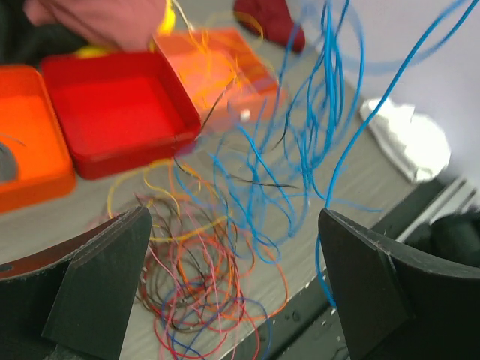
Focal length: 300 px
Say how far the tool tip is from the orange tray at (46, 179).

The gap between the jaw tips and the orange tray at (46, 179) is about 298 mm.

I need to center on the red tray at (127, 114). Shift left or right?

Relative to my fingers, the red tray at (127, 114) is on my left.

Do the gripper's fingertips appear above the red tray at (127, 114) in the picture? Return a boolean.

False.

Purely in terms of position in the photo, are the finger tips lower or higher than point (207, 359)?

The finger tips are higher in the photo.

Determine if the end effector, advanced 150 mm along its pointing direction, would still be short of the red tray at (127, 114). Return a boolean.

true

